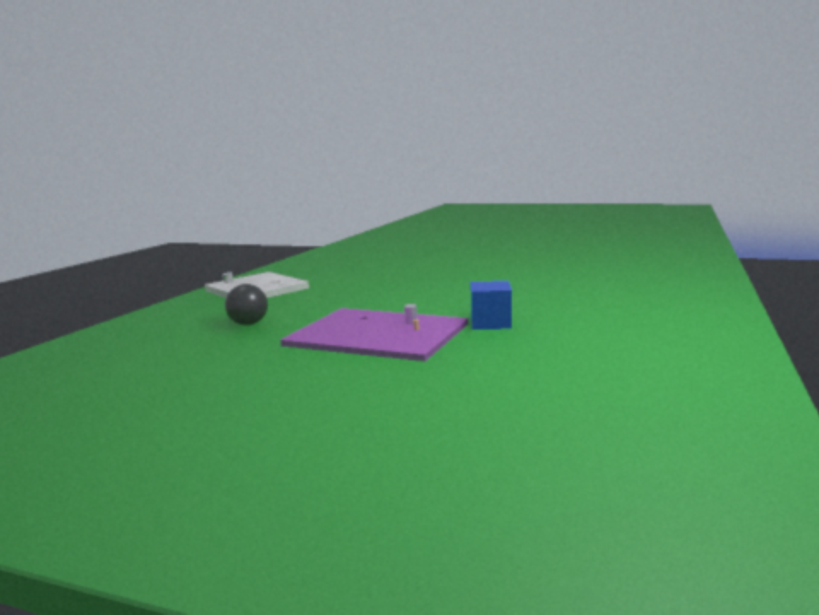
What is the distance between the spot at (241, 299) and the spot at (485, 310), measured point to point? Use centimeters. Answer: About 31.9 centimetres
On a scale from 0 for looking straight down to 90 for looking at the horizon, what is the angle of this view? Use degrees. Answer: About 75 deg
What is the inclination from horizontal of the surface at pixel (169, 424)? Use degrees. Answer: About 0 deg
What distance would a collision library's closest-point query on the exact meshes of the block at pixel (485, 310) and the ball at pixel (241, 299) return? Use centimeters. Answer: About 27.5 centimetres
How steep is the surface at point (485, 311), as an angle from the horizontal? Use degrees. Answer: About 90 deg
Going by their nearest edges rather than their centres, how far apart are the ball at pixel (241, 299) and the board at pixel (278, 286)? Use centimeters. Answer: About 10.0 centimetres
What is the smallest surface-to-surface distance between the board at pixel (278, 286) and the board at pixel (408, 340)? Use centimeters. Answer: About 17.6 centimetres
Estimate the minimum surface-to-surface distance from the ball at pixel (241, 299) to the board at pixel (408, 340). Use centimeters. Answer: About 7.3 centimetres
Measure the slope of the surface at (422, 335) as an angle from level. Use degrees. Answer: About 2 deg
